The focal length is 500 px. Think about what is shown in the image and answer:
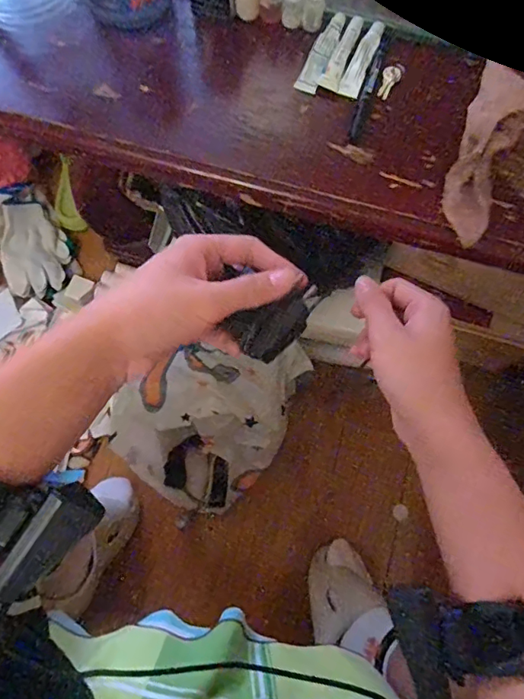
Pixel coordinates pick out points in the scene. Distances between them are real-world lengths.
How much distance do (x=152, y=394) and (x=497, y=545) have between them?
0.50 metres

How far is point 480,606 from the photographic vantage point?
0.947 ft

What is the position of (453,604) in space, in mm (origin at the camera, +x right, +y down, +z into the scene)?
(115, 153, 300)

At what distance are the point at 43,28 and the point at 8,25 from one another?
3.7 cm

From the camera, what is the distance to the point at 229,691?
1.658ft

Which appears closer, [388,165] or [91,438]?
[388,165]

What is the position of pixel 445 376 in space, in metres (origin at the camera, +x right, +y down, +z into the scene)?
(0.124, 0.018, 0.339)

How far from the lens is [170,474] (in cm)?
86.9

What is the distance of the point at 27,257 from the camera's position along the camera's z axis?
3.216 feet

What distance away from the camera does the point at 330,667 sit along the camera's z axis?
21.50 inches

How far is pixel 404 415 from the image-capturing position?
0.35 m

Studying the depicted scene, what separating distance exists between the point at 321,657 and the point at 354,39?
67.3 centimetres

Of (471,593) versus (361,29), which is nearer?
(471,593)

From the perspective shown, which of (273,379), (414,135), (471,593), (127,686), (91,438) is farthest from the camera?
(91,438)

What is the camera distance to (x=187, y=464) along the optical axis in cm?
87.6

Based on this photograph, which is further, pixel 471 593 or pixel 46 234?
pixel 46 234

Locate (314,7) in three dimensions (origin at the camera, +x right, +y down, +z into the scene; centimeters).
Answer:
(5.5, -35.9, 52.4)

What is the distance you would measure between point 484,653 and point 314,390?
0.63 meters

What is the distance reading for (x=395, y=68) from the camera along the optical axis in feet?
1.71

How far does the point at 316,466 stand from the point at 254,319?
612mm

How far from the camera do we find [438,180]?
0.50 metres

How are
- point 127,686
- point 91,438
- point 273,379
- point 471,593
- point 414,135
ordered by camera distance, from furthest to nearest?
1. point 91,438
2. point 273,379
3. point 414,135
4. point 127,686
5. point 471,593

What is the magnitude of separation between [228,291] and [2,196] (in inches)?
33.09
